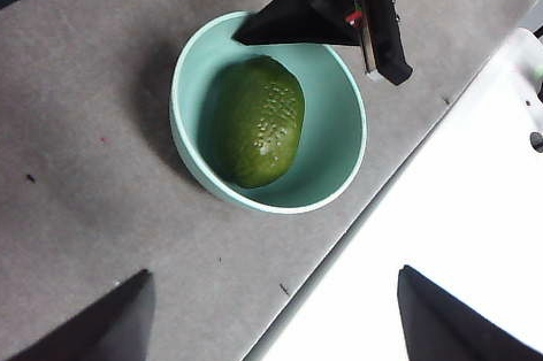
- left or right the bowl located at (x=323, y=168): right
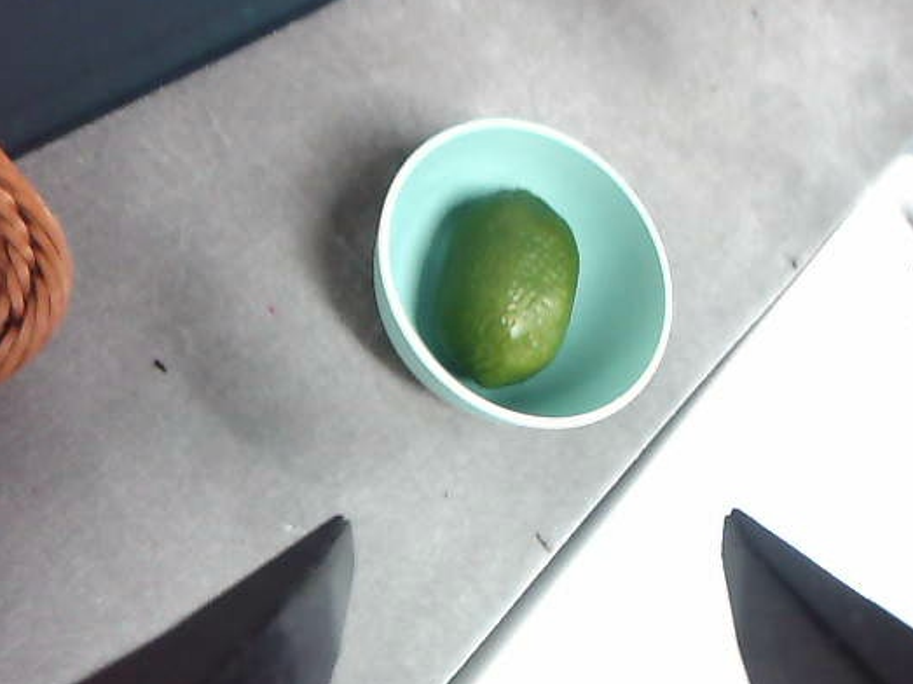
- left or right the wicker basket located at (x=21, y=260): left
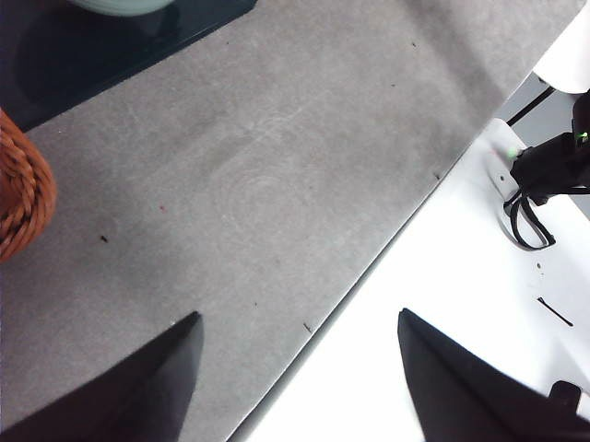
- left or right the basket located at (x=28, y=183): left
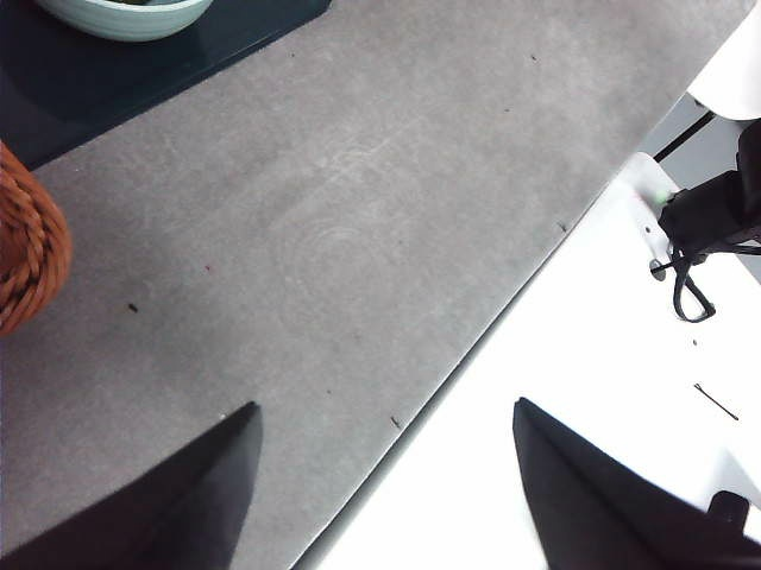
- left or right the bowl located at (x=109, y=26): left
